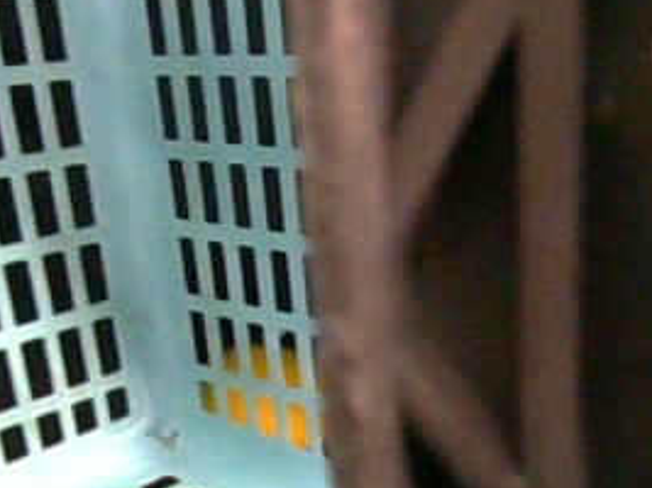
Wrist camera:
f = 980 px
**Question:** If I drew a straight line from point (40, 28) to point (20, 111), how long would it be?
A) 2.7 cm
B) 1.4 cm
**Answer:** A

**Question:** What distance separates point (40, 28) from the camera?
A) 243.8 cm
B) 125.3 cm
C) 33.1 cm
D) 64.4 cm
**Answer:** C

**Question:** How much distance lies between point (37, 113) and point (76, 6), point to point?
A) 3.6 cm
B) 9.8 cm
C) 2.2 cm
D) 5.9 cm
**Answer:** A

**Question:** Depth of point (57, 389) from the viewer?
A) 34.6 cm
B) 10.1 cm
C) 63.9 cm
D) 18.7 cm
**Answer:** A

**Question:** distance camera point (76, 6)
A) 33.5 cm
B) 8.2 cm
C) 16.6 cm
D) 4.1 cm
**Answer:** A

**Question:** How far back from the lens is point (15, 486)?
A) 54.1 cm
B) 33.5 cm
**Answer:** B

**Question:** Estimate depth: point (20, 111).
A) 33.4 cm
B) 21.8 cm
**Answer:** A

